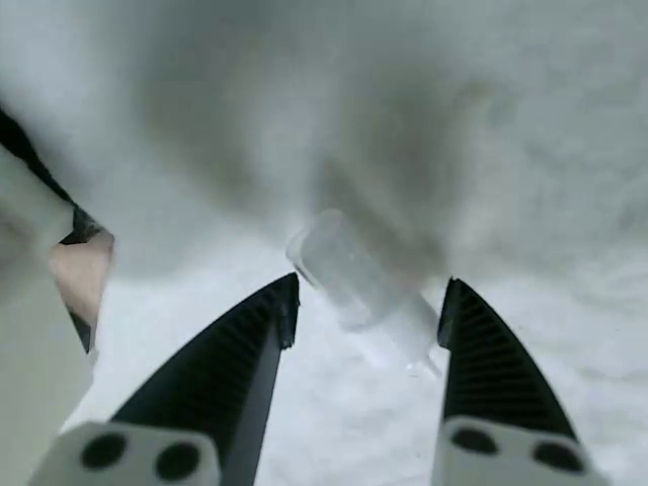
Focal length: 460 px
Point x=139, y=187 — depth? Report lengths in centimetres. 14.1
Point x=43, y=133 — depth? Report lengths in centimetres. 13.4
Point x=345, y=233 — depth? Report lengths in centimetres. 13.1
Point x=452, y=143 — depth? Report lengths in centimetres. 12.1
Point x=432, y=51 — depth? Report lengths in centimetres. 11.1
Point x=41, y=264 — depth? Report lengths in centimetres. 13.0
